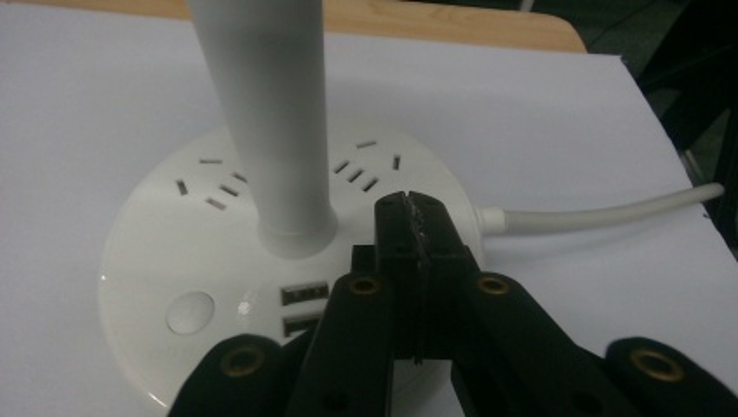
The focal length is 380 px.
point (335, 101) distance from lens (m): 0.205
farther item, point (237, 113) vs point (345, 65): point (345, 65)
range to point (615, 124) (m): 0.205
